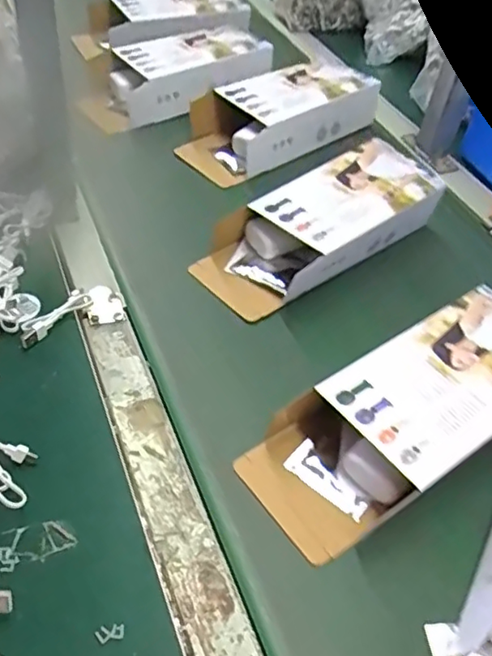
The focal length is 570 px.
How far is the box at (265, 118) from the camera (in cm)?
69.1
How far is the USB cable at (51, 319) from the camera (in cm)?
47.8
